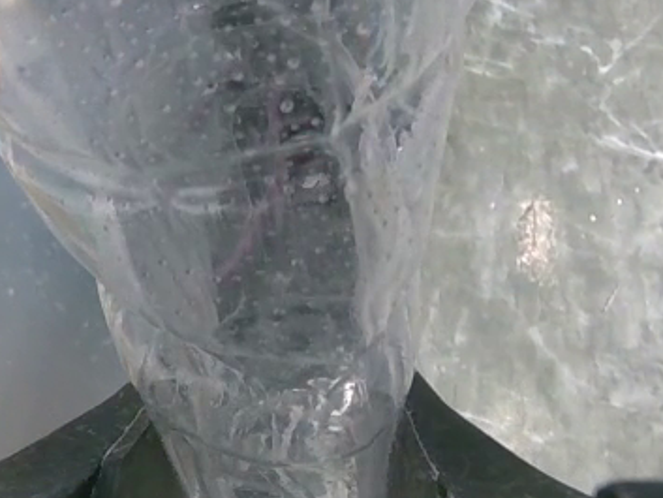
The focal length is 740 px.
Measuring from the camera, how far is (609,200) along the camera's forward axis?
391 mm

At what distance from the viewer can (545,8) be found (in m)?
0.46

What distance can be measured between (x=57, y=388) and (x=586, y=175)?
1.197ft

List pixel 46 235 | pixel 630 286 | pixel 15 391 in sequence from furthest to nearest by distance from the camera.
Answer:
pixel 46 235 > pixel 15 391 > pixel 630 286

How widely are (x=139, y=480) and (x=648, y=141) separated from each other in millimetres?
368

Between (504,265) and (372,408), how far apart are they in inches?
11.84

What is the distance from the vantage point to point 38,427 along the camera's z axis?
0.49 meters

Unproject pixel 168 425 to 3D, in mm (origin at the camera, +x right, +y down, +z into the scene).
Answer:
(-24, 26, 107)

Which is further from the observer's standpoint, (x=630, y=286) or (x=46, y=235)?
(x=46, y=235)

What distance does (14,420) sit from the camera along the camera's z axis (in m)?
0.50

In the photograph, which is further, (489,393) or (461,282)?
(461,282)

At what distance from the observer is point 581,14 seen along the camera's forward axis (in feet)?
1.47

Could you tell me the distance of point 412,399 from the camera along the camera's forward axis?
108 millimetres

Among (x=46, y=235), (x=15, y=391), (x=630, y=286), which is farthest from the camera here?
(x=46, y=235)

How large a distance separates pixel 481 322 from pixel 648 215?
100mm

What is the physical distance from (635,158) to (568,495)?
356 mm

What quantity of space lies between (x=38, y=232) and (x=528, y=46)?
15.20 inches

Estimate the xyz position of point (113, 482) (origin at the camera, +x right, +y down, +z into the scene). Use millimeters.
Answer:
(-24, 26, 81)

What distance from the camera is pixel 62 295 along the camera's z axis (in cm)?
53.1

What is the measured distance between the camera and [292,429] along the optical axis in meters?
0.11

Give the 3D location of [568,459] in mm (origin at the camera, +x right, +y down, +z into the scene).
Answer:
(111, 99, 346)

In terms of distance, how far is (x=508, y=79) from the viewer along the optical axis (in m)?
0.45
